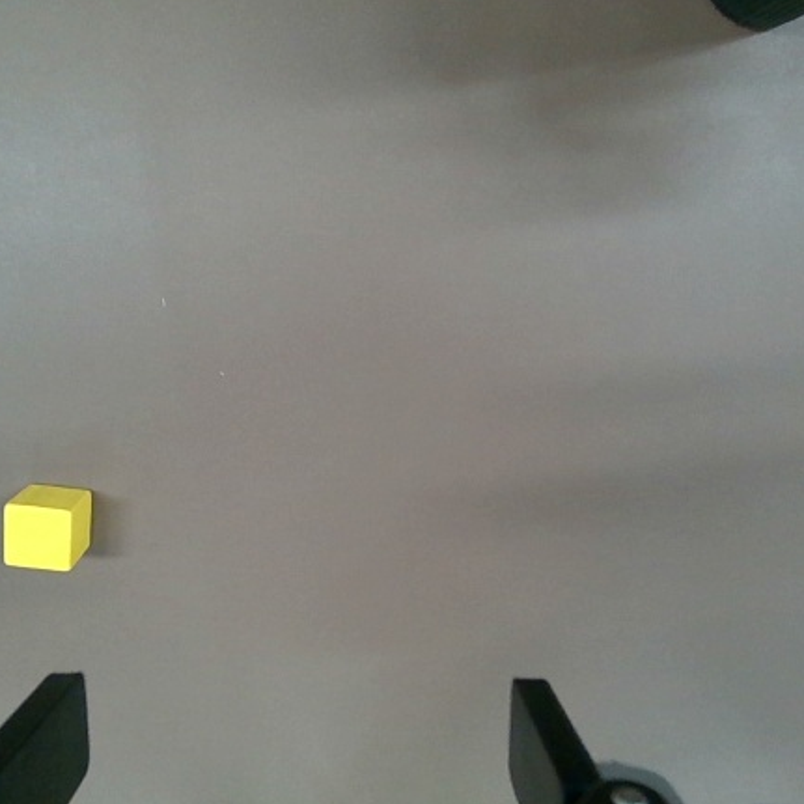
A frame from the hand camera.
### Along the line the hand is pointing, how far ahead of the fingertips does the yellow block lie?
36.0 cm

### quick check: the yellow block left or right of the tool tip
left

